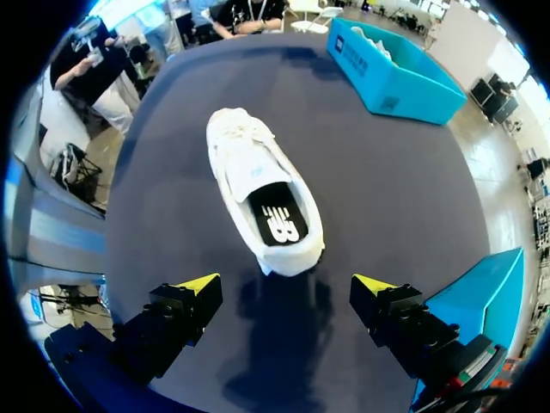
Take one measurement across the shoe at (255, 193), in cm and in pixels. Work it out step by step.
Physical span ≈ 8.3 cm
Edges: (227, 209), (297, 171)
Span in pixels = √((297 − 227)² + (209 − 171)²) = 80 px
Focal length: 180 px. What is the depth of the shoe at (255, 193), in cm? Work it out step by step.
Depth = focal length × physical span / span in pixels = 180 × 8.3 / 80 = 18.7 cm
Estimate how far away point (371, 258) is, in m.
0.254
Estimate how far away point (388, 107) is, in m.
0.312
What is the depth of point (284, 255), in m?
0.155
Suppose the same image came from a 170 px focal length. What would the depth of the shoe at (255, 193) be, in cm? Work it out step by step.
Depth = focal length × physical span / span in pixels = 170 × 8.3 / 80 = 17.6 cm
